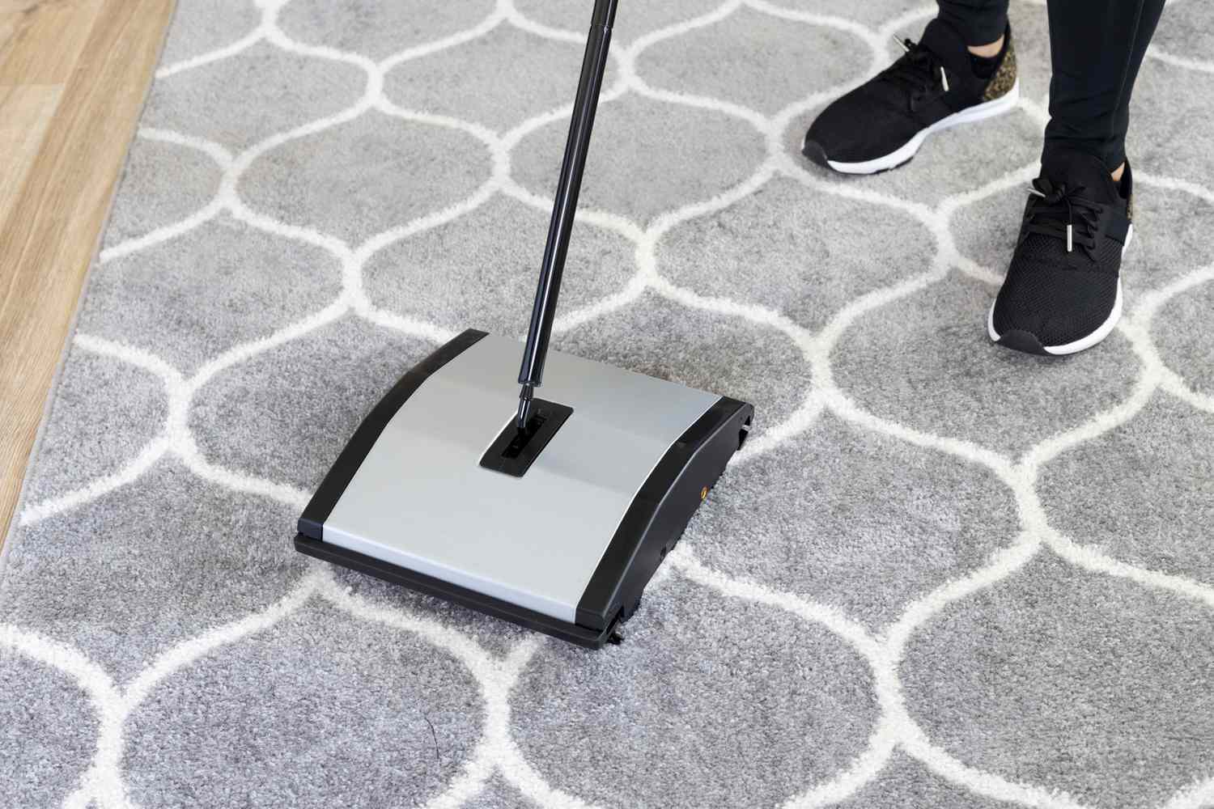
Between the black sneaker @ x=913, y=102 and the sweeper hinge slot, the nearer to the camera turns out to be the sweeper hinge slot.
